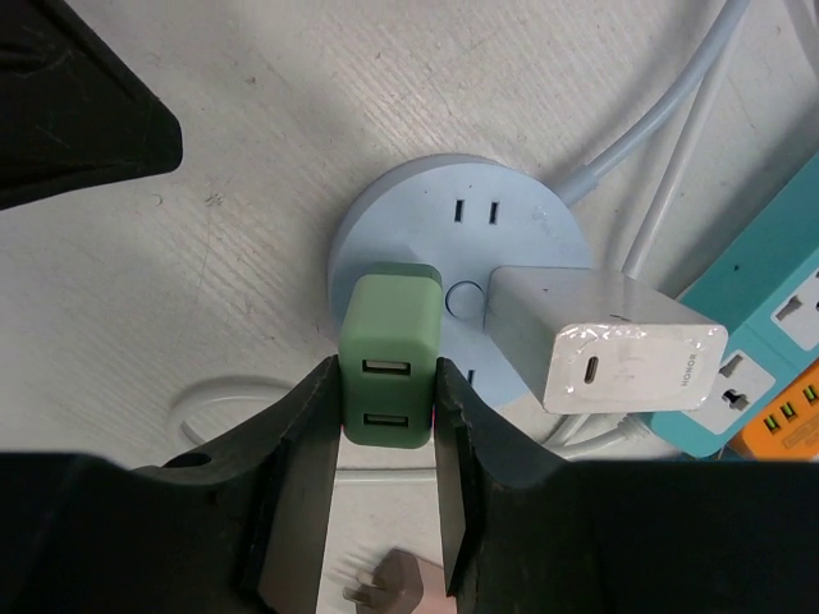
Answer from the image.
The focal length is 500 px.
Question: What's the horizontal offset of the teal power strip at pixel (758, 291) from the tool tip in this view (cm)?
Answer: That's 14.0 cm right.

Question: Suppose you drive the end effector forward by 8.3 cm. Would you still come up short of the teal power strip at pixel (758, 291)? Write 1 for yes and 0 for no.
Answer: 0

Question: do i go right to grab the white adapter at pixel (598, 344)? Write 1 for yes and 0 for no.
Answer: 1

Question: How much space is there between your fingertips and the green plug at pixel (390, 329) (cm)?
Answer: 2.3 cm, roughly.

